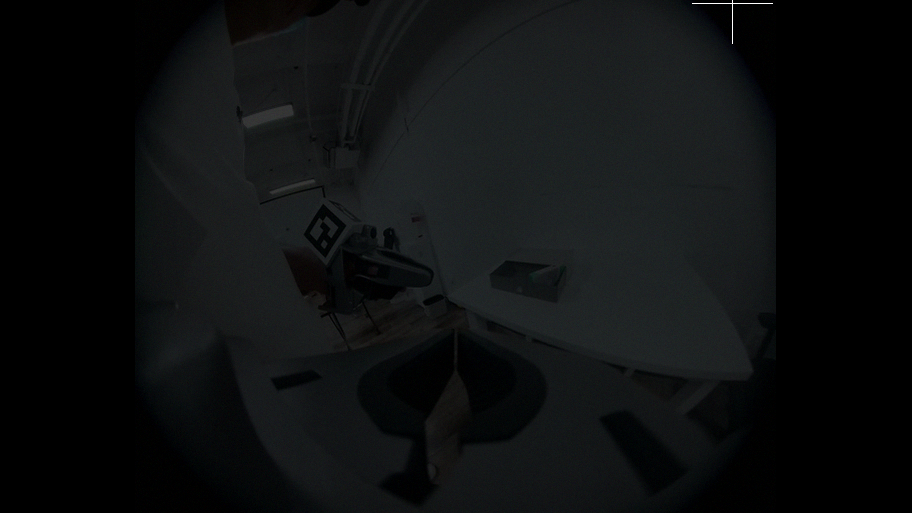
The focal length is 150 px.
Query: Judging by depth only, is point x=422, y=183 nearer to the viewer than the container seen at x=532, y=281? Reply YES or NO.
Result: NO.
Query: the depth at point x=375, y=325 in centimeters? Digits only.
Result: 151.4
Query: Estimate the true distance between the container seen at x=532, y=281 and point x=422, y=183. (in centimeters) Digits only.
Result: 145.3
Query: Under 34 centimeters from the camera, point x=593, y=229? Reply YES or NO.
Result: NO.
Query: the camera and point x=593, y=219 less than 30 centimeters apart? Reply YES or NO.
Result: NO.
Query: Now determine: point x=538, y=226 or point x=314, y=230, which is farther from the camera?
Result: point x=538, y=226
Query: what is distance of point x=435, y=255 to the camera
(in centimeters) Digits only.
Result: 171.2
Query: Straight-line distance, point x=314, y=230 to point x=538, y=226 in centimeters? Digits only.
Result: 90.4
